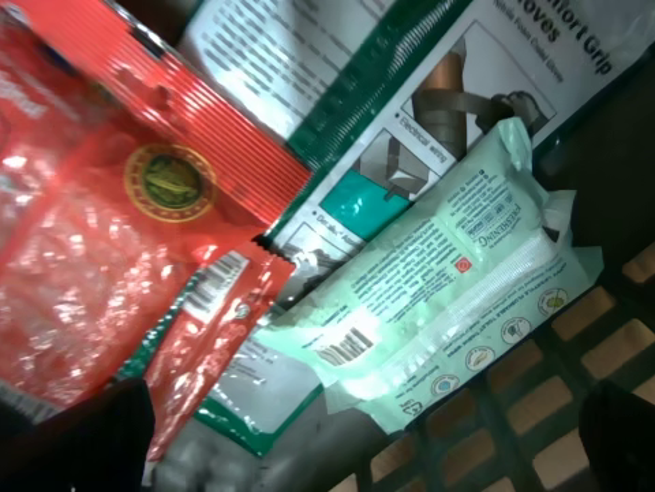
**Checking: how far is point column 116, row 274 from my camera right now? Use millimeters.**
162 mm

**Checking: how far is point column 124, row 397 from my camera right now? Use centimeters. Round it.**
9 cm

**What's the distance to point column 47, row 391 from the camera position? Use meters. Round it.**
0.18 m

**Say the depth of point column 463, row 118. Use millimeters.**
159 mm

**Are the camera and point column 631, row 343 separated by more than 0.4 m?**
no

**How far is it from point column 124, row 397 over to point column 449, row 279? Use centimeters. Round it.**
12 cm

